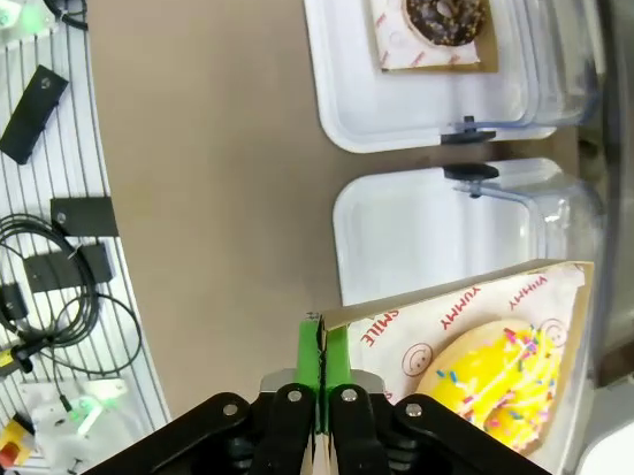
> depth from camera for point x=89, y=66
Report lengths in centimetres.
51.6 cm.
> depth from camera for point x=242, y=223
Report lengths in centimetres.
45.3 cm.
> depth from camera for point x=247, y=184
Report lengths in centimetres.
44.5 cm.
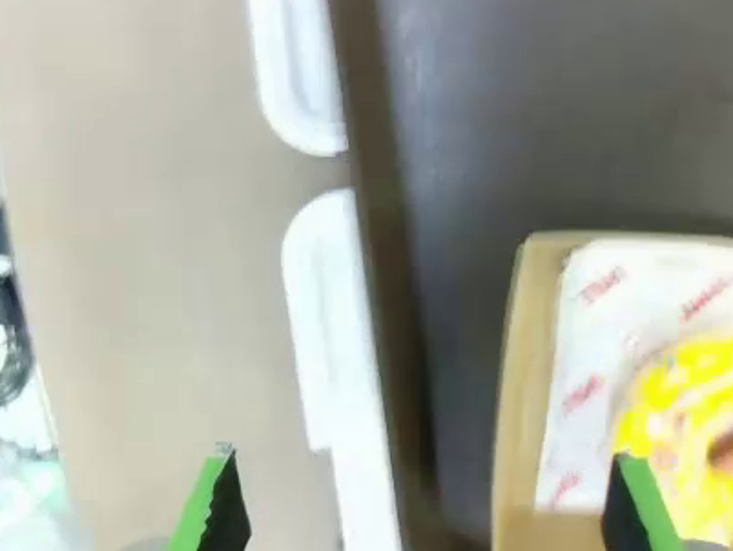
> depth from camera for point x=31, y=59
Report lengths in centimetres.
46.0 cm.
> depth from camera for point x=323, y=221
Report lengths in centimetres.
42.9 cm.
> depth from camera for point x=236, y=181
Report lengths in centimetres.
45.6 cm.
